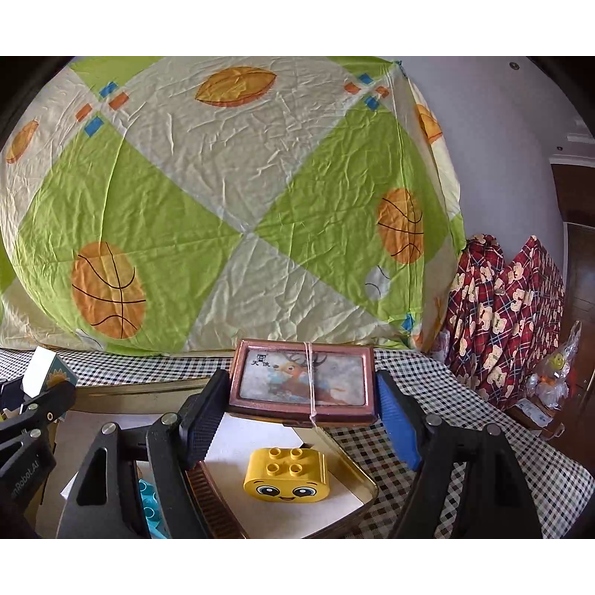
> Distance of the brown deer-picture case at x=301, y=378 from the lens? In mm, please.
107 mm
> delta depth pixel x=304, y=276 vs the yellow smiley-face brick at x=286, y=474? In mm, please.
249 mm
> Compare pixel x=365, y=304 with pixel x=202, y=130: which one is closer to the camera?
pixel x=202, y=130
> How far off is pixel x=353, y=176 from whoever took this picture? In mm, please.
362 mm
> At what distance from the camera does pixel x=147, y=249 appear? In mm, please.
280 mm
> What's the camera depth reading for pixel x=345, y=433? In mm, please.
234 mm
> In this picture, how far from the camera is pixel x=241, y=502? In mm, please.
129 mm
